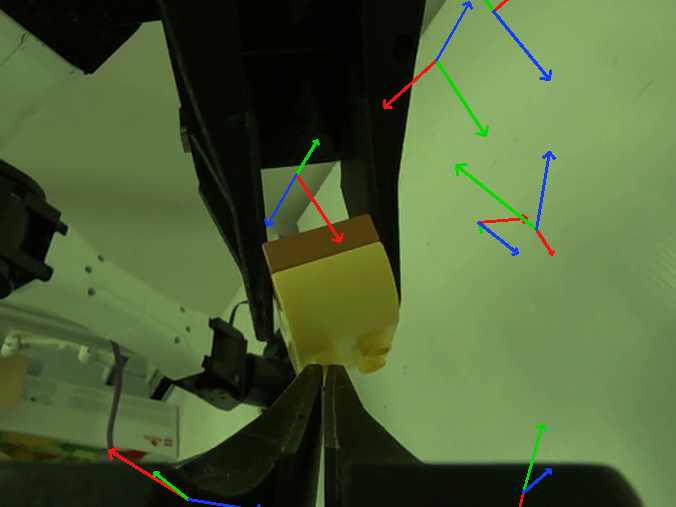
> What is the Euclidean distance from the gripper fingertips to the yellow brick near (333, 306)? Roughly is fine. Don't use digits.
Two centimetres.
